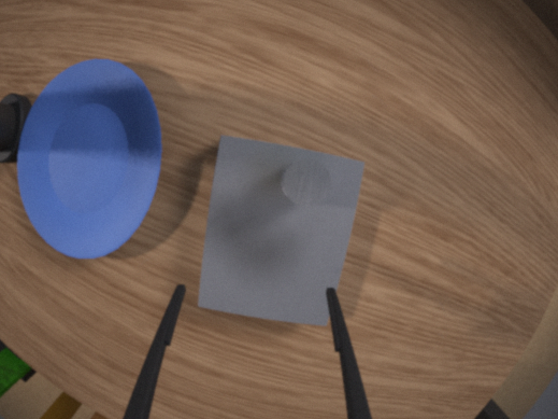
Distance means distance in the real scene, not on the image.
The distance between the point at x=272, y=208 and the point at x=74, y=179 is 20.9 cm.
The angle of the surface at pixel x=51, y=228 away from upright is 65 deg.
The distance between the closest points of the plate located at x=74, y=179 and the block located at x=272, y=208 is 4.7 cm.
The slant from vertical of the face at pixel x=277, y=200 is 90 deg.
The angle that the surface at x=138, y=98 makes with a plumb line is 65 deg.
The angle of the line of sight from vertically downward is 7 deg.
